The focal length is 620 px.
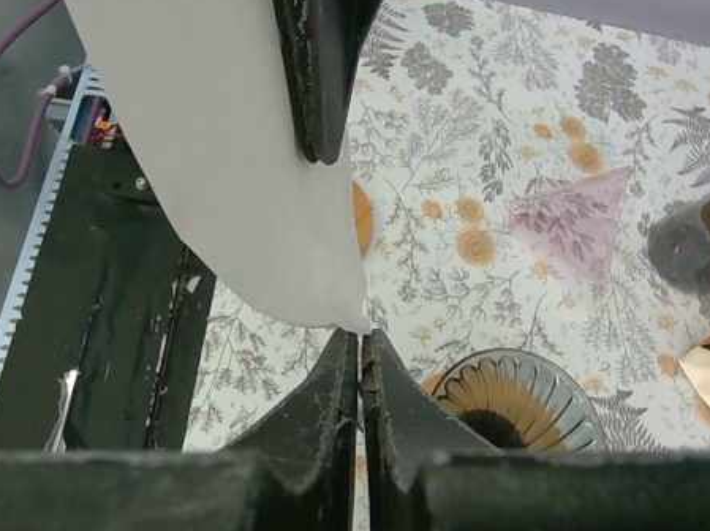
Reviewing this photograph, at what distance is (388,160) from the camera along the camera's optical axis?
618 millimetres

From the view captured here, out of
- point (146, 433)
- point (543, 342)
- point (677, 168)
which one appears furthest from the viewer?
point (677, 168)

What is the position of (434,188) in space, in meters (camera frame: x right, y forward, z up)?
(0.078, 0.612, 0.076)

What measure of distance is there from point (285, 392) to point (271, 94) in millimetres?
401

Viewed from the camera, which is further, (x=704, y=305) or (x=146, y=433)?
(x=704, y=305)

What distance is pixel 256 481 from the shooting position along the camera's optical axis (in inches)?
1.50

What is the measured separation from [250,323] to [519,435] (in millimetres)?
238

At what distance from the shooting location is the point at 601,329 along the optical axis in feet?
1.88

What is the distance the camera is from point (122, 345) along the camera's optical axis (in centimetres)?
49.2

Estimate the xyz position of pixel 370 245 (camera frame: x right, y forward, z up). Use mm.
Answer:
(15, 573, 18)

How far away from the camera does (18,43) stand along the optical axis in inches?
23.65

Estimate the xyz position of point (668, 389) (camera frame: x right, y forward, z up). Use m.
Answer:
(0.287, 0.558, -0.114)

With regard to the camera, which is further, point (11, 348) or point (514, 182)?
point (514, 182)

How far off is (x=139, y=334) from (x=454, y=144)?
0.36 metres

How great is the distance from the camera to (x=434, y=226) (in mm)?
593

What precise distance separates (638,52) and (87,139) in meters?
0.64

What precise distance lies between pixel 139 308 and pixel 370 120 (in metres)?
0.29

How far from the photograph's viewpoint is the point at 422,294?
22.04 inches

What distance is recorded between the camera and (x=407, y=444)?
8.1cm

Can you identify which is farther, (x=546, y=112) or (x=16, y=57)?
(x=546, y=112)

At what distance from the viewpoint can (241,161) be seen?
0.412ft

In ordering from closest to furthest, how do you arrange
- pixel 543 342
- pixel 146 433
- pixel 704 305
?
pixel 146 433, pixel 543 342, pixel 704 305

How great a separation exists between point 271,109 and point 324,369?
0.05 m
